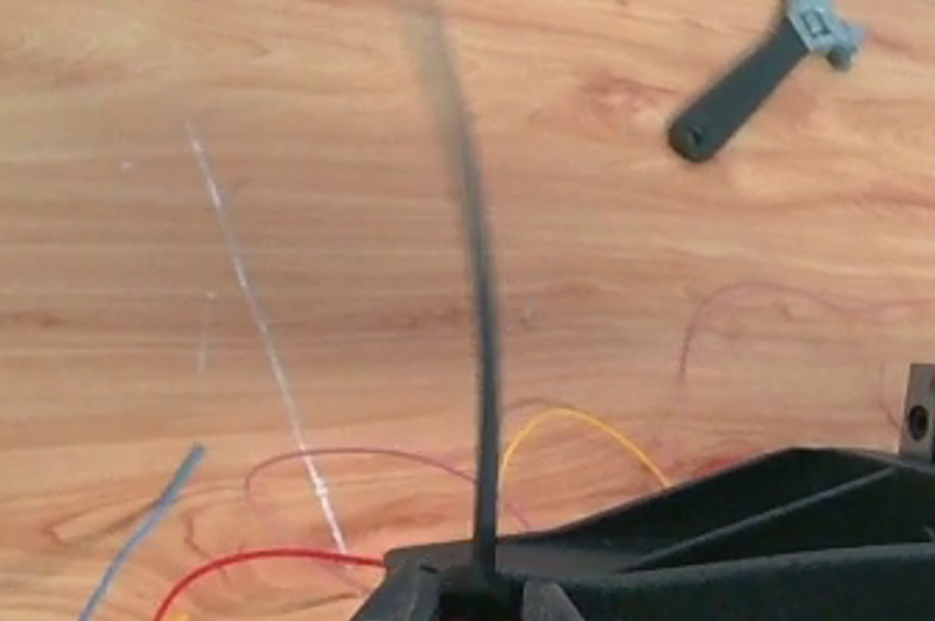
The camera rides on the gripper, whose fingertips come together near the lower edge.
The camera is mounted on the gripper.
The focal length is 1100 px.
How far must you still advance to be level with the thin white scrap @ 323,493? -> 5.6 inches in the pointing direction.
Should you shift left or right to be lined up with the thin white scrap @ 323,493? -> Pretty sure it's left.
